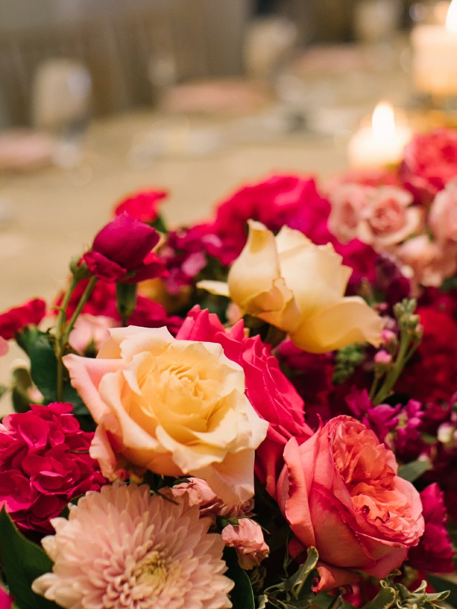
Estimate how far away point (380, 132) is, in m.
1.25
